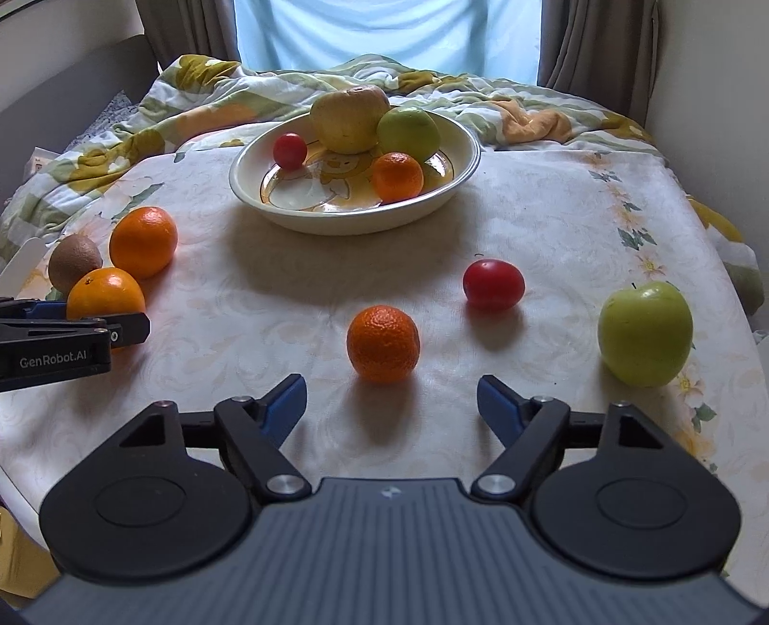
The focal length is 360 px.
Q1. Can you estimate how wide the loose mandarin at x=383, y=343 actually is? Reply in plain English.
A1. Approximately 3.2 cm.

